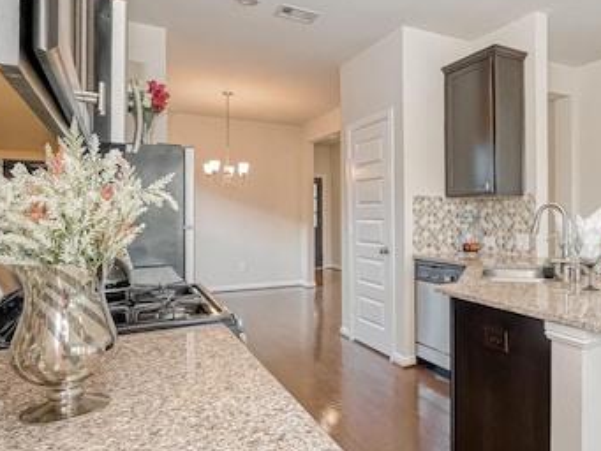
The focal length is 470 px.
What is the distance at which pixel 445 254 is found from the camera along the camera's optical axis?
358cm

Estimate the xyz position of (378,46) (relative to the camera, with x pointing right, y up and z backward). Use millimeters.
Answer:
(689, 1553, -3963)

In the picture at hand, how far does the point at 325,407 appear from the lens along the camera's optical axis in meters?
2.98

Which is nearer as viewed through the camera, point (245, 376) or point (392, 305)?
point (245, 376)

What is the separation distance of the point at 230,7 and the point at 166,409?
10.4ft

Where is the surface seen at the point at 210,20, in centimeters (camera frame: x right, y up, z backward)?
(-64, 157, -375)

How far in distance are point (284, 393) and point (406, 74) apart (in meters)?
3.15

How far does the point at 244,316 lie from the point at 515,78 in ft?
13.1

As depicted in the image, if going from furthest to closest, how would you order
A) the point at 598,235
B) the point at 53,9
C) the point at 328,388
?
the point at 328,388
the point at 598,235
the point at 53,9

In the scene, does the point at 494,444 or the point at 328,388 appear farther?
the point at 328,388

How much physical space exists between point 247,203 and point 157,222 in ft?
15.6

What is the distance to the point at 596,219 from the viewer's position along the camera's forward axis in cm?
161

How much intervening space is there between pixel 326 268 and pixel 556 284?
743 centimetres

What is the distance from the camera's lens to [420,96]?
366 cm

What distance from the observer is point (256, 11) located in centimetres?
351

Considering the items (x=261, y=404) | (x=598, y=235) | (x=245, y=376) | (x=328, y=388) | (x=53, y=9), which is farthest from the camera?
(x=328, y=388)

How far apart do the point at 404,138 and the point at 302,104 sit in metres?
3.10

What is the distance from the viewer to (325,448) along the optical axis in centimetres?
75

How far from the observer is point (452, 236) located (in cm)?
382

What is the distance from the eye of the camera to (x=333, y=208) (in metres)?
9.41

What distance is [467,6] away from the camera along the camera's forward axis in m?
3.12

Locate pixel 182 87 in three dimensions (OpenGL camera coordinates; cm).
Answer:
(-130, 163, -584)

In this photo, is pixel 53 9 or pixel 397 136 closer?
pixel 53 9
